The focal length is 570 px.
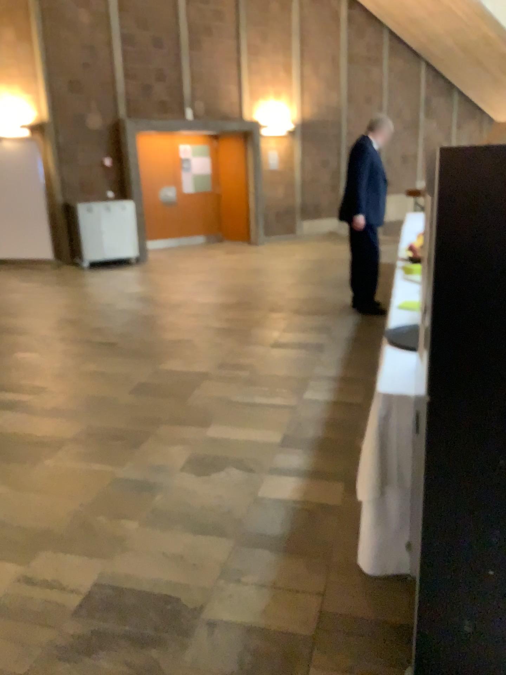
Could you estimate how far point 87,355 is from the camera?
468 centimetres

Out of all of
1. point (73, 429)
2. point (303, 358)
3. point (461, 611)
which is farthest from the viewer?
point (303, 358)

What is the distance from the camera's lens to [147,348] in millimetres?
4855

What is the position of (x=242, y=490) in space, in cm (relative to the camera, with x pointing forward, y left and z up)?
(273, 6, -74)

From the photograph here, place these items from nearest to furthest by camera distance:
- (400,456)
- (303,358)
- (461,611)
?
(461,611), (400,456), (303,358)

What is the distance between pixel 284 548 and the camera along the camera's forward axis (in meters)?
2.31

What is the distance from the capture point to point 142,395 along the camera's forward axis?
3889 mm

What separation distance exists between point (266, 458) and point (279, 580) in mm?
920

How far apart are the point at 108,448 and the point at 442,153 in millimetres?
2547

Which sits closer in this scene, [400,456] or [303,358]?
[400,456]

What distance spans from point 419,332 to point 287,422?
6.15 feet

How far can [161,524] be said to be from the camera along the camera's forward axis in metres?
2.50

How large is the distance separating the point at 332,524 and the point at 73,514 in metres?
1.17

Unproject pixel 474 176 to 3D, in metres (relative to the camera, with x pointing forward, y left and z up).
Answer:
(1.12, -0.43, 0.31)

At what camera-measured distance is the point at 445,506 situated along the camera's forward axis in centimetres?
134

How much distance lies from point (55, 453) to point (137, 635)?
58.1 inches

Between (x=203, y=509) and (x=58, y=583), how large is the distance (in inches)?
27.1

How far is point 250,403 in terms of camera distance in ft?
12.2

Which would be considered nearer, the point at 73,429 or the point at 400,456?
the point at 400,456

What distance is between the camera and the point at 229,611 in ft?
6.52

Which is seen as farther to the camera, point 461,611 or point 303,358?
point 303,358

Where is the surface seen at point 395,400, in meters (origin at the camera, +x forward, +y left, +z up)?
(1.98, -0.49, -0.23)

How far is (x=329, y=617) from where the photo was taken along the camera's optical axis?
195 centimetres
